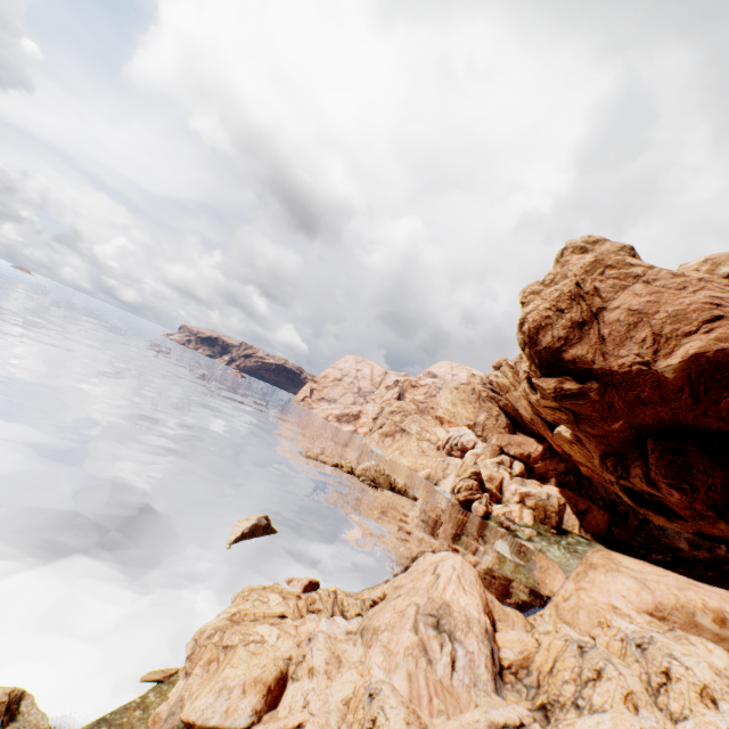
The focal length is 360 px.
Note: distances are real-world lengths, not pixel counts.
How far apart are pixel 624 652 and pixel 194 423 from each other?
39.8 metres

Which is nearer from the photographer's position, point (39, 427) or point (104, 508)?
point (104, 508)

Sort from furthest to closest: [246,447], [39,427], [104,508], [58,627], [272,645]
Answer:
1. [246,447]
2. [39,427]
3. [104,508]
4. [58,627]
5. [272,645]

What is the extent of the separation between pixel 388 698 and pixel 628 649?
202 inches

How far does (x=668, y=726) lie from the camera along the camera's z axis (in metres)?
6.48

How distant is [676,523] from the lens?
119 feet

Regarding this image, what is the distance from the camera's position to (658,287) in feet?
107

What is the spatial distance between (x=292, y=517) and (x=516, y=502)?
162 ft

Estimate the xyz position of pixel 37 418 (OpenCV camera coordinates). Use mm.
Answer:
(-20776, 3433, 23125)

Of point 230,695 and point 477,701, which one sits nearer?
point 477,701

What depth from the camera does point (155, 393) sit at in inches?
1816

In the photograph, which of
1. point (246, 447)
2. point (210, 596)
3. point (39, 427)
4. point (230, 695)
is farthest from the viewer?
point (246, 447)

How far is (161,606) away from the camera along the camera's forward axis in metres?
12.3

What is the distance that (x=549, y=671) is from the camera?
305 inches

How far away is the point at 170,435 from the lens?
31.4 meters

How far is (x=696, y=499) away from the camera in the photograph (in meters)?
32.5

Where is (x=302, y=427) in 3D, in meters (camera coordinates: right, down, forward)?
(-12.70, 12.93, 74.56)

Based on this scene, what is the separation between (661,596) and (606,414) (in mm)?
31243

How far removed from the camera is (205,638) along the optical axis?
374 inches

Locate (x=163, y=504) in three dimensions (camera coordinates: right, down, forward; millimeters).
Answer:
(-10669, 7405, 19344)

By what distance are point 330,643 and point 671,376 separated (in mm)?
33118

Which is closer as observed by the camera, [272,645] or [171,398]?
[272,645]

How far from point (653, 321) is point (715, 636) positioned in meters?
29.5
